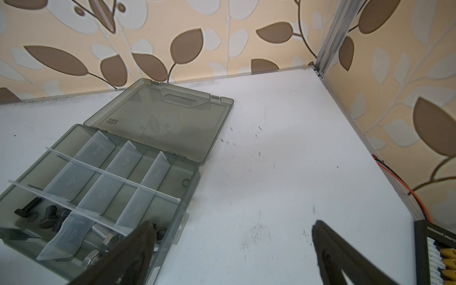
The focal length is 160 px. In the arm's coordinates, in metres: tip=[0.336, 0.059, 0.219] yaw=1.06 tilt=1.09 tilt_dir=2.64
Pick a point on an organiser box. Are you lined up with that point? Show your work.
Organiser box: pixel (190, 187)
Going straight down, the gripper lands at: (234, 250)
Gap right in the image ≈ -0.076 m
Gap up in the image ≈ 0.084 m
Image right, in the arm's axes = (cos(yaw), sin(yaw)) = (cos(1.06), sin(1.06)) = (0.489, 0.872)
Image up, in the arm's axes = (-sin(yaw), cos(yaw)) = (-0.872, 0.489)
Move = gap right · image right + gap up · image up = -0.076 · (0.489, 0.872) + 0.084 · (-0.872, 0.489) = (-0.110, -0.025) m
Target = tip + move = (0.336, 0.059) + (-0.110, -0.025) = (0.226, 0.034) m
Length of the move = √((-0.110)² + (-0.025)²) = 0.113 m
Lined up (within 0.02 m)? 0.113 ≥ 0.02, so no
